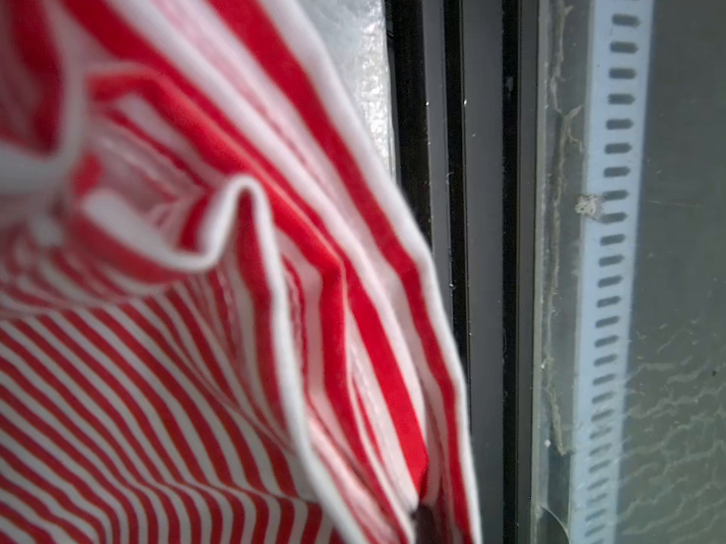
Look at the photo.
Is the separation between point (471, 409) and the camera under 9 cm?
no
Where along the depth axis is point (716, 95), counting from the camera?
20.1 cm
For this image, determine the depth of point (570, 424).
20.9 cm
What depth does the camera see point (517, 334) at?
19.2 cm
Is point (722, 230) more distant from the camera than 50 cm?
no
